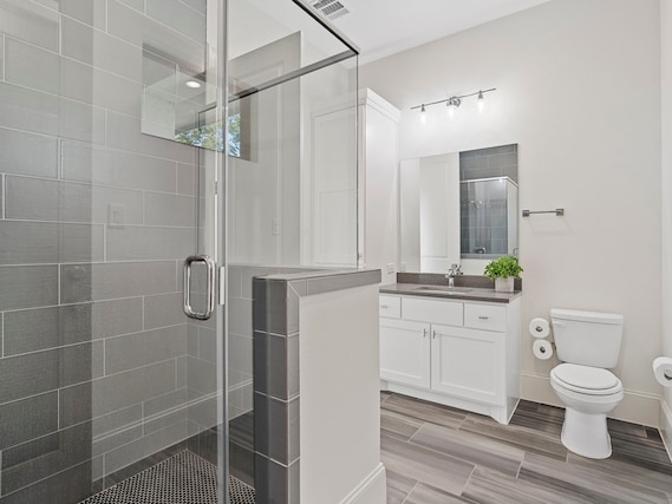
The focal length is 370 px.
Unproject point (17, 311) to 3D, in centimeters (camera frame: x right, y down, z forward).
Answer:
(-96, 18, 114)

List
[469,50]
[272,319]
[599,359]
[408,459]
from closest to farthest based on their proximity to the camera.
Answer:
[272,319], [408,459], [599,359], [469,50]

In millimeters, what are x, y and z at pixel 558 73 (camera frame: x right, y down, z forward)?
(1623, -1303, 2710)

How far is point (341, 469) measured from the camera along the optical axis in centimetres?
147

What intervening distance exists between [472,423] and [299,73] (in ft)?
7.72

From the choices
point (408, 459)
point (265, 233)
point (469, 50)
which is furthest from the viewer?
point (469, 50)

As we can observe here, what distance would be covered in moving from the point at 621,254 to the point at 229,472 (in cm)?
268

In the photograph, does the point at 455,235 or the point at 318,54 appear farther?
the point at 455,235

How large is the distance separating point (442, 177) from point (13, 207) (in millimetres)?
2878

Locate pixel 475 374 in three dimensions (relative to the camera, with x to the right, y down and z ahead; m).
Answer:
(0.95, 0.84, 2.53)

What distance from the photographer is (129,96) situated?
1.24 metres

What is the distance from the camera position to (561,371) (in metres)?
2.22

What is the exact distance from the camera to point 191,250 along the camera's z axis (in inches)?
49.4

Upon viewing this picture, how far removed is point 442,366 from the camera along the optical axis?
267 cm

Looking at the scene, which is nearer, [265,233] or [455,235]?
[265,233]

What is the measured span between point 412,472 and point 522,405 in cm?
127

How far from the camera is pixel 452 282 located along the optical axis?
123 inches

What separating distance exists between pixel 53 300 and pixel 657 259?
3.19 m

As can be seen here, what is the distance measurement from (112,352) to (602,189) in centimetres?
299

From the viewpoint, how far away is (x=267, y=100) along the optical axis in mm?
1634

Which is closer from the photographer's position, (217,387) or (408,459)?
(217,387)

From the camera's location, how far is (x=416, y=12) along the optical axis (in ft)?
9.55

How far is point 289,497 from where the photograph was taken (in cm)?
122
